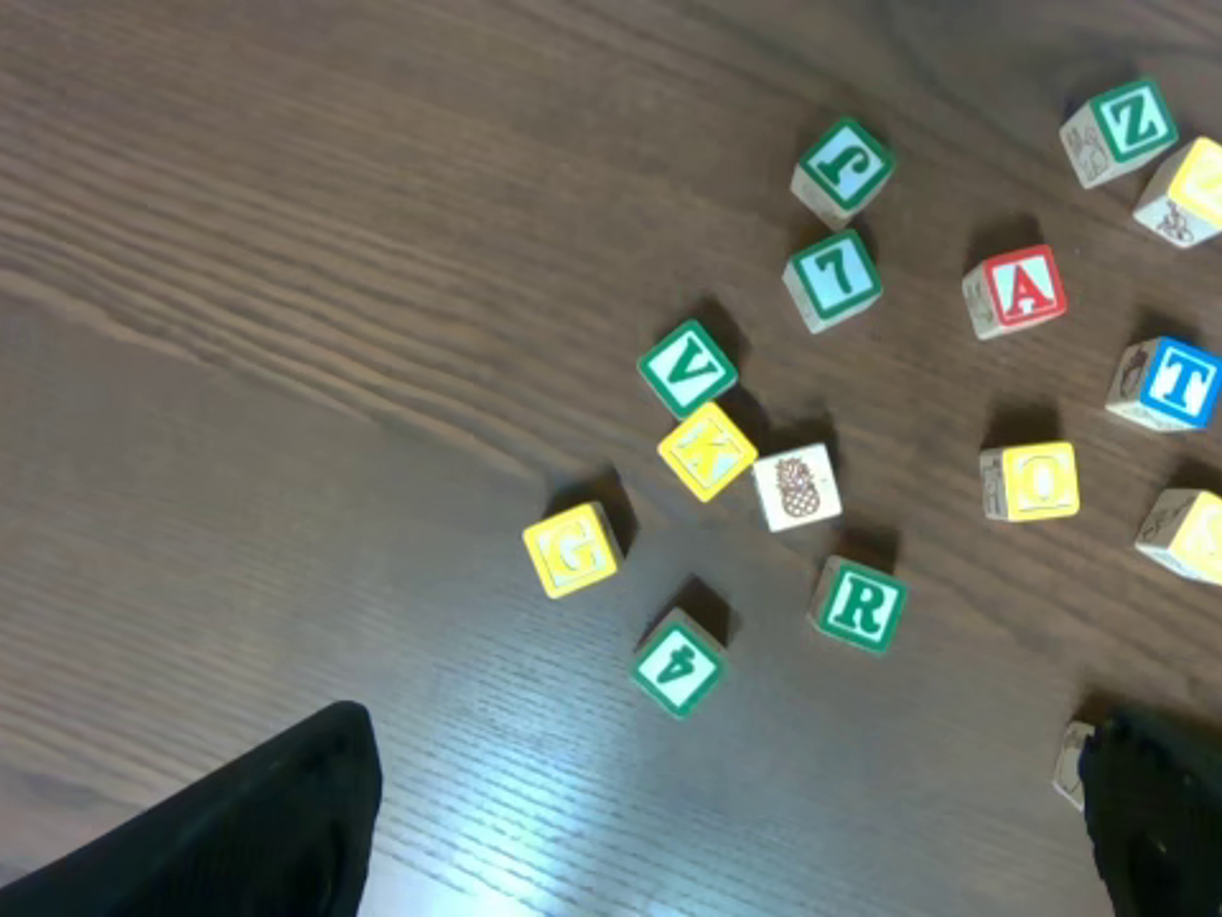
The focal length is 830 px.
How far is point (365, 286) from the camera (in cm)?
36.2
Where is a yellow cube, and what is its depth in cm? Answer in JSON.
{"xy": [709, 449], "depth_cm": 33.4}
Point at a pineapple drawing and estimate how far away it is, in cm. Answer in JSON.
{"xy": [795, 480], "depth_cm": 33.4}
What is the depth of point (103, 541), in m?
0.36
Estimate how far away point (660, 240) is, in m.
0.36
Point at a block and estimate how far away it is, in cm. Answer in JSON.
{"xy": [1202, 187], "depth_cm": 34.0}
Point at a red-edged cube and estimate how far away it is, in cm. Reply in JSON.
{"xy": [1014, 294], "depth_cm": 33.8}
